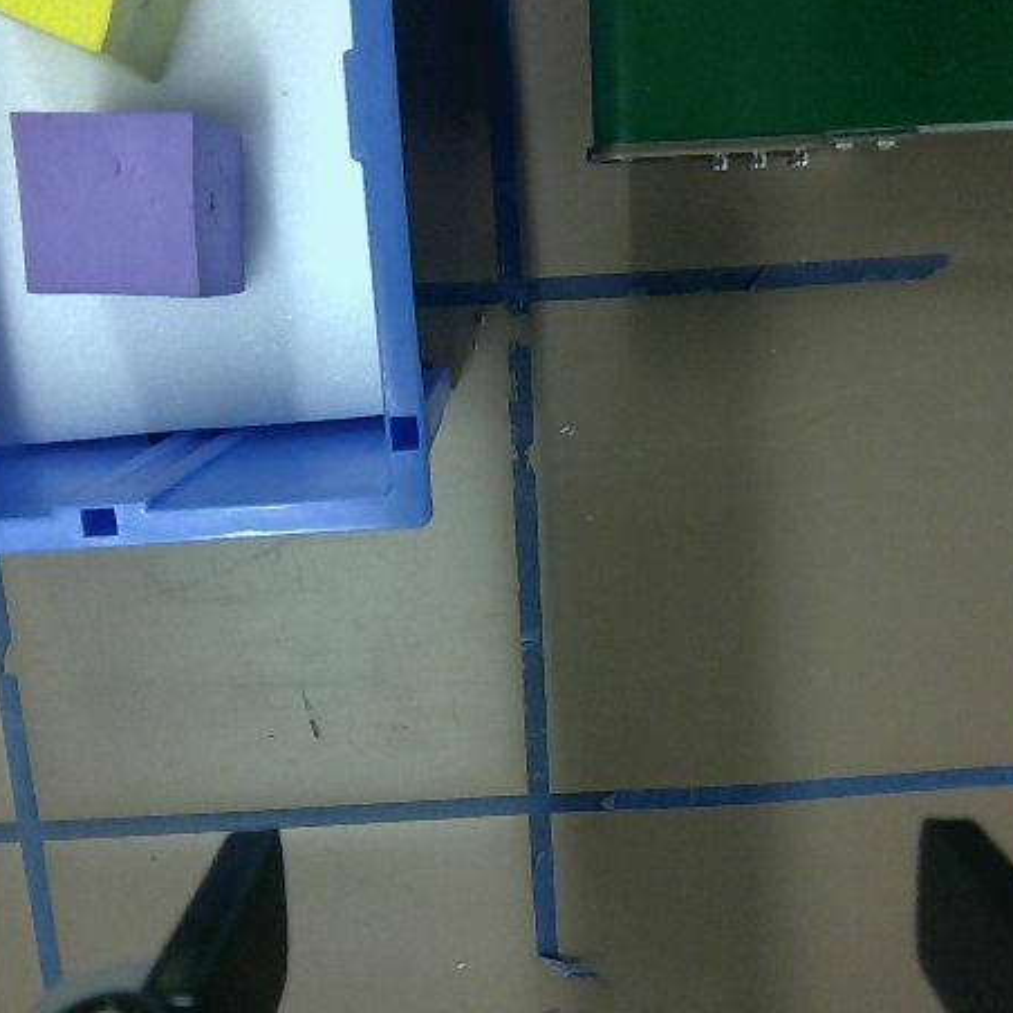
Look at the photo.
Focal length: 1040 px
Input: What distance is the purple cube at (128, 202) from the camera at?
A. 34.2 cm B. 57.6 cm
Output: A
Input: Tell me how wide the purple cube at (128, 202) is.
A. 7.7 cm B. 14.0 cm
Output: A
